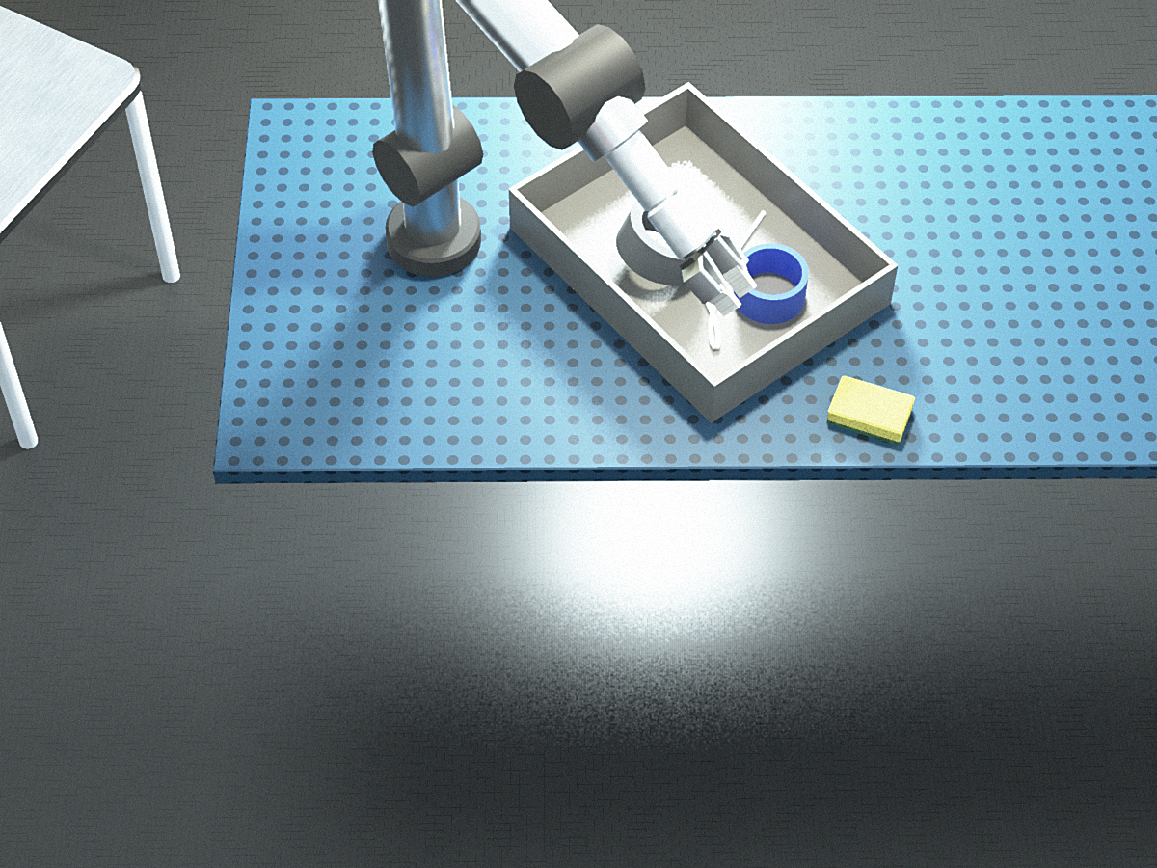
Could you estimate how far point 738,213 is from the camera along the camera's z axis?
297.6cm

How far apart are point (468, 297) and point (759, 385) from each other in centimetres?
39.0

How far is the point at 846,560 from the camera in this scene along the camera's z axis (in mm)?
3416

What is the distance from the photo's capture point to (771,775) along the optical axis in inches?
126.27

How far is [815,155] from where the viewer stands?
9.975 feet

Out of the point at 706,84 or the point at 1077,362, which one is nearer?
the point at 1077,362

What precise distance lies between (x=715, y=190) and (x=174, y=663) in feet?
3.441

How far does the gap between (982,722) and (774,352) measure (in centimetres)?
78.3

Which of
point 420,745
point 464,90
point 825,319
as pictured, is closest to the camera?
point 825,319

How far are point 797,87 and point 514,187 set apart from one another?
3.974 ft

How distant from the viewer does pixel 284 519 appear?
11.330 feet

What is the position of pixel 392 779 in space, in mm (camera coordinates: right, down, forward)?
(-260, 483, 3200)

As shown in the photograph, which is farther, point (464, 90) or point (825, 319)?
point (464, 90)

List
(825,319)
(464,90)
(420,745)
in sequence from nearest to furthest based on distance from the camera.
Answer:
(825,319), (420,745), (464,90)

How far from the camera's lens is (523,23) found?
2369mm

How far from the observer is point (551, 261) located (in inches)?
114.68

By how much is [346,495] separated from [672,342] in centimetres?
88.1

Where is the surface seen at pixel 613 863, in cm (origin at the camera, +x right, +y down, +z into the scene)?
(4.8, 58.7, 312.8)

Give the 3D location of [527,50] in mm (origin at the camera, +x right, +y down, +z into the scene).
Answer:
(-52, -396, 2365)

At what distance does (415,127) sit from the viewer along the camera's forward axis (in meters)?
2.731

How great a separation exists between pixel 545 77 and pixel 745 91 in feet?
5.603

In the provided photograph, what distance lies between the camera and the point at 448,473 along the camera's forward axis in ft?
9.016
